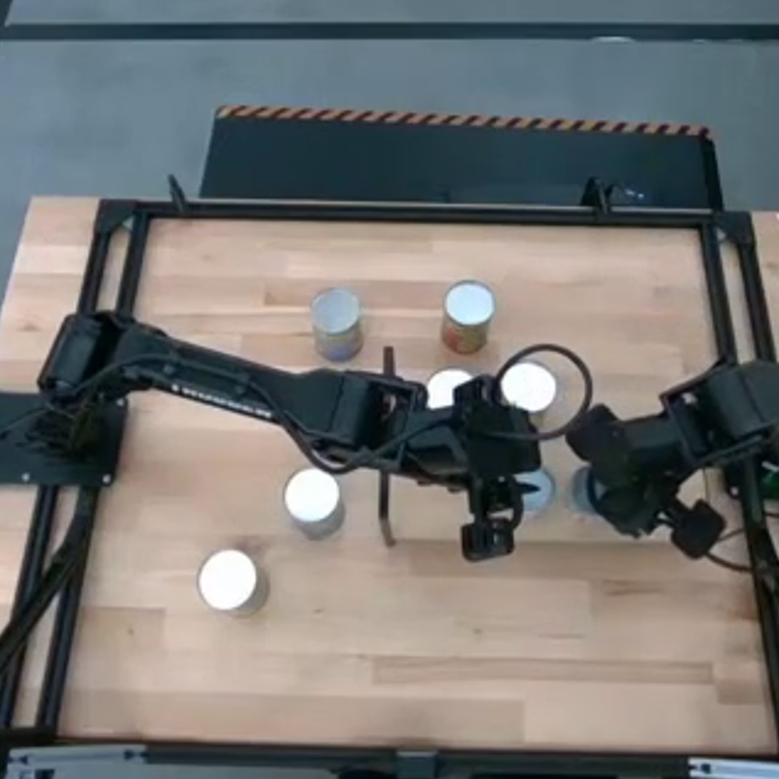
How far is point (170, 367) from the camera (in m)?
0.656
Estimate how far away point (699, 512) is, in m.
0.836
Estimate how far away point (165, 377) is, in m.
0.652
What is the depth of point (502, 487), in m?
0.765
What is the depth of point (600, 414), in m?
0.880
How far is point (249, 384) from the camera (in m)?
0.664
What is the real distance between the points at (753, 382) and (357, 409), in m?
0.357
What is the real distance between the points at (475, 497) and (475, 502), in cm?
0.5
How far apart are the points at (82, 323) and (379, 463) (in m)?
0.298
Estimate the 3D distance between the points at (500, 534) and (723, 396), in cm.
23.9
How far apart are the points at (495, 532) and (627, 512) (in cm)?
15.6
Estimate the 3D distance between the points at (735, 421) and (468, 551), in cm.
27.3
